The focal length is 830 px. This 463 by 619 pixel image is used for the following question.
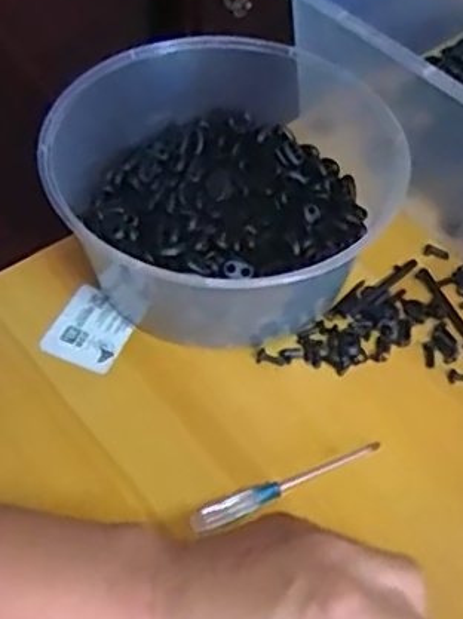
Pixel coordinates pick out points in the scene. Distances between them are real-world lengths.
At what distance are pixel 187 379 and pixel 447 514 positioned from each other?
0.574 ft

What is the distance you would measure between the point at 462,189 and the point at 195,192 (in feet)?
0.678

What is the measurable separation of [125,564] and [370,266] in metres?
0.291

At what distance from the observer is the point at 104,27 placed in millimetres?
689

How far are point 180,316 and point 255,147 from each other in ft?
0.541

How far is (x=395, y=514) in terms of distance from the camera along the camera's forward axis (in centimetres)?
47.7

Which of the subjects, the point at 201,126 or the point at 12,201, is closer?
the point at 201,126

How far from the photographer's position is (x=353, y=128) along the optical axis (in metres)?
0.655

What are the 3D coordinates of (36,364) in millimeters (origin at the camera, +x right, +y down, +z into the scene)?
(-124, 34, 532)

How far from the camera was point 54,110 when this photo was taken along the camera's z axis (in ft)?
1.721

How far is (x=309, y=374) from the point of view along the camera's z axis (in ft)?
1.753

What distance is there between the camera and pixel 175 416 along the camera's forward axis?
51.8 cm

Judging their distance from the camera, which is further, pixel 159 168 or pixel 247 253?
pixel 159 168

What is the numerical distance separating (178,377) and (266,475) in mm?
85

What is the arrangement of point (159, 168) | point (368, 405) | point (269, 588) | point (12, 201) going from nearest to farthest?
1. point (269, 588)
2. point (368, 405)
3. point (159, 168)
4. point (12, 201)

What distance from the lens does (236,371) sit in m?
0.534

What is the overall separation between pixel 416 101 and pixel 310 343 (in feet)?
0.891

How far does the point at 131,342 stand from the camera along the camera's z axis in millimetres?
545

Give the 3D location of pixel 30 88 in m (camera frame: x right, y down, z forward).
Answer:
(-0.173, -0.191, 0.705)

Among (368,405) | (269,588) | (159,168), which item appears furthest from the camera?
(159,168)

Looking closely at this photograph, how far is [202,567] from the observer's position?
374 mm

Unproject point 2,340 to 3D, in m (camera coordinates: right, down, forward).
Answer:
(-0.146, 0.019, 0.534)
